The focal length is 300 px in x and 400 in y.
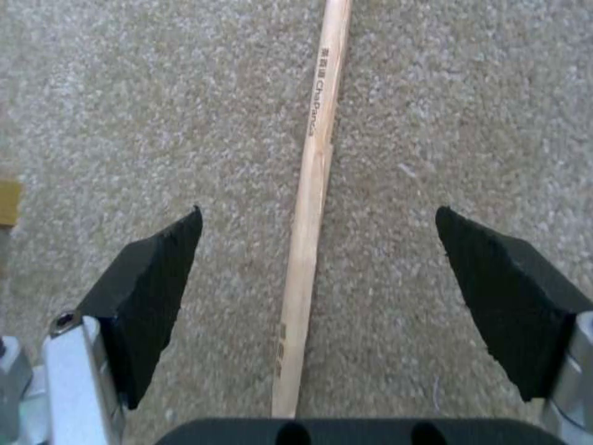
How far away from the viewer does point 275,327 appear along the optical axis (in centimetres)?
14.3

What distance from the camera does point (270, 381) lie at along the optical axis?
0.142m

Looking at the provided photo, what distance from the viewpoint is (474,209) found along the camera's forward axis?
12.6 centimetres

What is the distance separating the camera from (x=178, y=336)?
155mm

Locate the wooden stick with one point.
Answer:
(312, 178)
